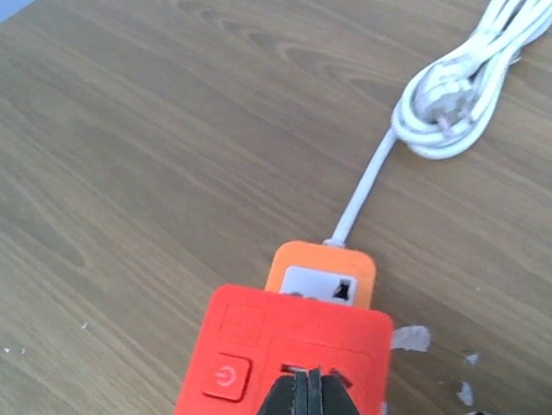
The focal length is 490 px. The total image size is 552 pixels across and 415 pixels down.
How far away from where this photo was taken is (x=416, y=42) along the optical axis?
0.354 meters

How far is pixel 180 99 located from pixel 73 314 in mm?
163

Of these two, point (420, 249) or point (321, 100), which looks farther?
point (321, 100)

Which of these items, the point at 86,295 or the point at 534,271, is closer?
the point at 534,271

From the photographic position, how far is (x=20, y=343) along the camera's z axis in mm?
259

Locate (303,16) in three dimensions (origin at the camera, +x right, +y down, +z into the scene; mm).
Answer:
(22, -148, 385)

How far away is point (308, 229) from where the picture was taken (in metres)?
0.276

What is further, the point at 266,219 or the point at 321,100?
the point at 321,100

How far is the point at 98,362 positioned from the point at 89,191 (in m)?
0.113

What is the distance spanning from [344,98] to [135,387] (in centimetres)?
21.9

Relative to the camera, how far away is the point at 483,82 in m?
0.296

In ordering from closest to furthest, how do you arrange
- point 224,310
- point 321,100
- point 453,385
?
1. point 224,310
2. point 453,385
3. point 321,100

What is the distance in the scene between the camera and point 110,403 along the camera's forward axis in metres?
0.234

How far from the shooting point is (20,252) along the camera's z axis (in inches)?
11.50

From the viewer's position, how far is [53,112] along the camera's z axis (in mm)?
358

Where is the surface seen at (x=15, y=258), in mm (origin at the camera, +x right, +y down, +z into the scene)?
(-152, 30, 290)

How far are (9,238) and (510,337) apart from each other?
0.288 metres

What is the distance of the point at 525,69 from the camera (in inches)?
12.80

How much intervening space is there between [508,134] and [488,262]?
0.094 meters

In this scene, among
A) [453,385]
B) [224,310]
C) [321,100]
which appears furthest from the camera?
[321,100]

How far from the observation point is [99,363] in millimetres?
247

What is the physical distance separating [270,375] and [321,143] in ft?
0.641

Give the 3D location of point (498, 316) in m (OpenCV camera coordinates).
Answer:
(0.111, 0.054, 0.232)
